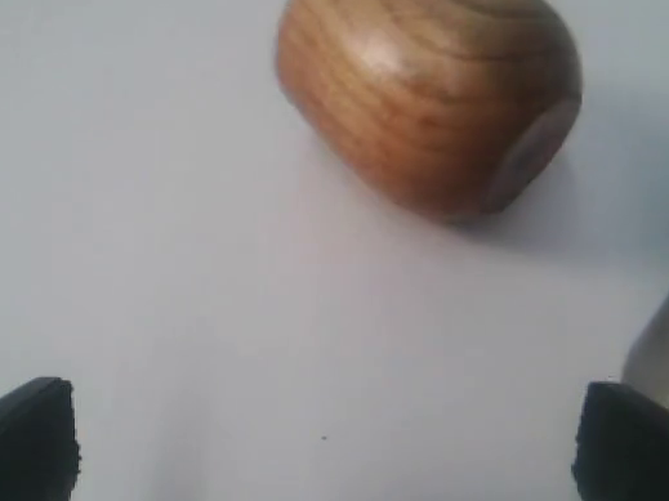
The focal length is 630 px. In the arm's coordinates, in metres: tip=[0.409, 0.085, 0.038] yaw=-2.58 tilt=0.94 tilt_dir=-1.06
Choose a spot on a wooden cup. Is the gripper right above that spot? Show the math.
Wooden cup: at (431, 80)
Going straight down, the gripper lands at: (308, 482)
Offset right in the image ≈ 0.026 m
Offset up in the image ≈ 0.082 m
Image right, in the arm's axes = (cos(yaw), sin(yaw)) = (cos(-2.58), sin(-2.58)) = (-0.846, -0.533)
Image up, in the arm's axes = (-sin(yaw), cos(yaw)) = (0.533, -0.846)
Move = offset right × image right + offset up × image up = 0.026 × (-0.846, -0.533) + 0.082 × (0.533, -0.846) = (0.022, -0.083) m
Target = tip + move = (0.409, 0.085) + (0.022, -0.083) = (0.431, 0.002) m
Length of the move = √(0.022² + (-0.083)²) = 0.086 m
Lined up (within 0.02 m)? 0.086 ≥ 0.02, so no
